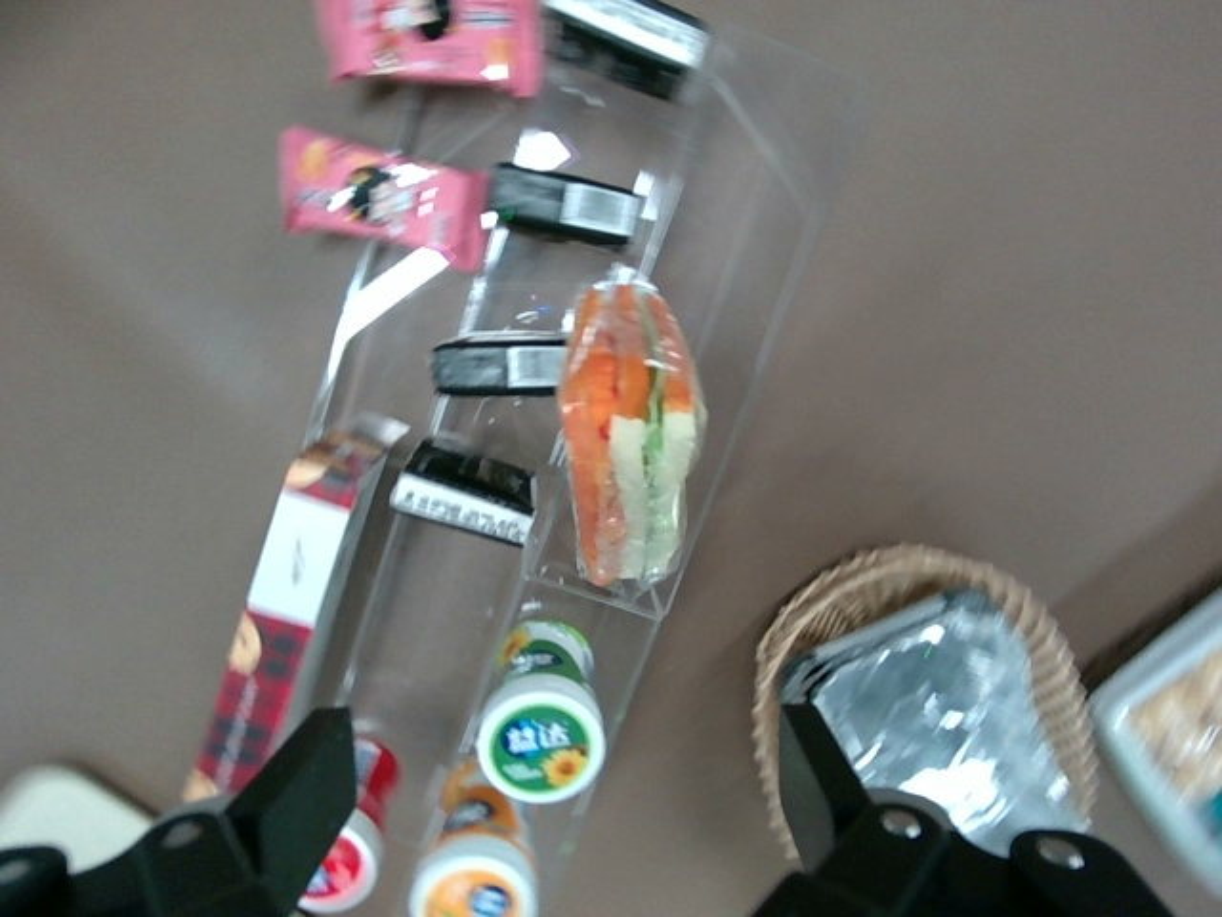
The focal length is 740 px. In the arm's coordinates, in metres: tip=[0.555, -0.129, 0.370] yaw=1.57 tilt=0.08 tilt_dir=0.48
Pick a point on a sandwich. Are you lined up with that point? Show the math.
Sandwich: pixel (629, 430)
Where the gripper would land: (584, 506)
Gap right in the image: about 0.019 m
Gap up in the image: about 0.038 m
Image right, in the arm's axes = (cos(yaw), sin(yaw)) = (cos(1.57), sin(1.57)) = (0.001, 1.000)
Image up, in the arm's axes = (-sin(yaw), cos(yaw)) = (-1.000, 0.001)
Move = gap right * image right + gap up * image up = 0.019 * (0.001, 1.000) + 0.038 * (-1.000, 0.001) = (-0.038, 0.019) m
Goal = tip + move = (0.555, -0.129) + (-0.038, 0.019) = (0.517, -0.110) m
Distance to move = sqrt((-0.038)^2 + 0.019^2) = 0.042 m
Lined up (within 0.02 m)? 0.042 >= 0.02, so no
